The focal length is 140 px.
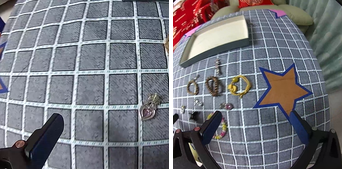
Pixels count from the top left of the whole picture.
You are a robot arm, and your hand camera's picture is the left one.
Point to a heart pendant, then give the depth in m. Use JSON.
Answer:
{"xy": [148, 111], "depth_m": 0.138}

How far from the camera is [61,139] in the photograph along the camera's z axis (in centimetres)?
16.2

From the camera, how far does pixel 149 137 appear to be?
0.13m

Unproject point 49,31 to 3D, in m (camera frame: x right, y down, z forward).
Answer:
(-0.060, -0.083, 0.209)

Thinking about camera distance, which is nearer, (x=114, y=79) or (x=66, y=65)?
(x=114, y=79)

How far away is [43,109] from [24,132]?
0.05 metres

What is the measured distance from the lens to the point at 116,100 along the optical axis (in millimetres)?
155

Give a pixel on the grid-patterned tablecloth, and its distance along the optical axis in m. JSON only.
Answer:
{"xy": [83, 60], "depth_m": 0.179}

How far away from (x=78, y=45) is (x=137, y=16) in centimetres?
9.6

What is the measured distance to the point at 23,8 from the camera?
25.4 centimetres

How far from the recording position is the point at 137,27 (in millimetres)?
170

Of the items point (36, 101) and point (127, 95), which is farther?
point (36, 101)

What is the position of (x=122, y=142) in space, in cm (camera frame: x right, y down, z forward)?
(3.9, 6.5, 14.1)

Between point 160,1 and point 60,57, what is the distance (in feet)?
0.60

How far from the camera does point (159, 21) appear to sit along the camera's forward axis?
16.2 centimetres

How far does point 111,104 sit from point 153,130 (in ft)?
0.18

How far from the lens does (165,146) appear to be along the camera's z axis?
0.12m

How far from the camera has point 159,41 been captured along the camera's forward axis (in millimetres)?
158
